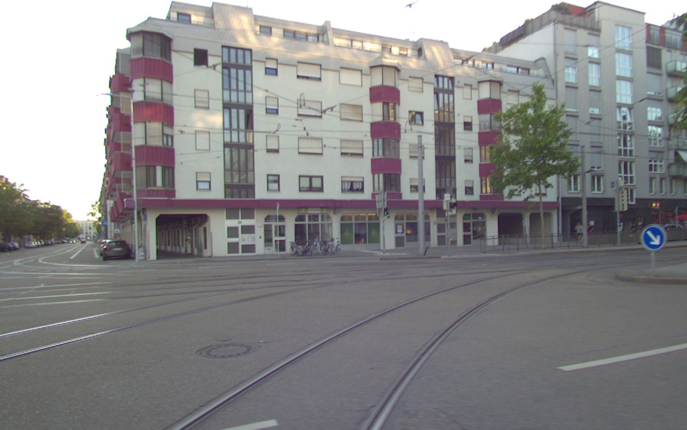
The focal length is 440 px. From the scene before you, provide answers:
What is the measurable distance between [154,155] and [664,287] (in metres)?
27.6

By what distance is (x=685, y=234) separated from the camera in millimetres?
33095

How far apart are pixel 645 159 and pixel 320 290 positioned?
50.3 m

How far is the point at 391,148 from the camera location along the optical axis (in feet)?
123

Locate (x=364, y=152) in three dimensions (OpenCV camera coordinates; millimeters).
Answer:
(1604, -4842, 35304)

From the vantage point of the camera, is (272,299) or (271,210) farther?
(271,210)

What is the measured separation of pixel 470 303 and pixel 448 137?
33292mm

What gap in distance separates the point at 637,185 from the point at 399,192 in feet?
96.1

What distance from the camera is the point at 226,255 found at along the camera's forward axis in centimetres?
3035

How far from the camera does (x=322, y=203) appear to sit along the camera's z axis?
32484 mm

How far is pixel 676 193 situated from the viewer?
4983 centimetres

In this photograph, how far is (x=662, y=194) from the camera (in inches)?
1928

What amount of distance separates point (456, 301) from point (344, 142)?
2706cm

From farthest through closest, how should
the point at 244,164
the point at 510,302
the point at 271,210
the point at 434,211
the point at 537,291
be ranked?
1. the point at 434,211
2. the point at 244,164
3. the point at 271,210
4. the point at 537,291
5. the point at 510,302

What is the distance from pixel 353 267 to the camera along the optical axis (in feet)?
58.2

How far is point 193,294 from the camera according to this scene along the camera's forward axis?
10.9 metres

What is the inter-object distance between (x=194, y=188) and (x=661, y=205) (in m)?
45.0

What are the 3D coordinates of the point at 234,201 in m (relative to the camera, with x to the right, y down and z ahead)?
(-7.42, -0.90, 30.42)

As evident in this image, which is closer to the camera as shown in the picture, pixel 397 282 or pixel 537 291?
pixel 537 291

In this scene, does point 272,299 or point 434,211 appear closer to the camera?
point 272,299

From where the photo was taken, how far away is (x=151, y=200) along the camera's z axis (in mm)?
28249

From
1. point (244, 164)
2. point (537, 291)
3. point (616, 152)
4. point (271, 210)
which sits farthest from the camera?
point (616, 152)

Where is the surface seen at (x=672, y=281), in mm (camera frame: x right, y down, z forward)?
(7899, 1559, 10597)
